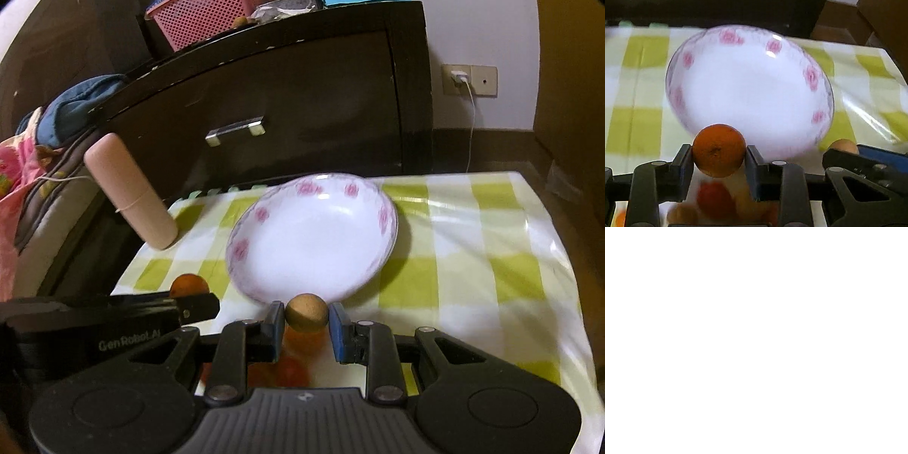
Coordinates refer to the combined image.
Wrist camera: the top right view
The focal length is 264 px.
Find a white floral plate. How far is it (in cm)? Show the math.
Pixel: (821, 78)
Edge pixels: (669, 61), (832, 119)
Size in the image = √((832 - 669)² + (119 - 61)²) = 173 px
Physical size ≈ 18.3 cm
Distance from the camera = focal length · physical size / size in the image = 264 · 18.3 / 173 = 27.9 cm
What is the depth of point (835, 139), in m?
0.28
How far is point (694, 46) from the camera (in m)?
0.30
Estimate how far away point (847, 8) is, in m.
0.89
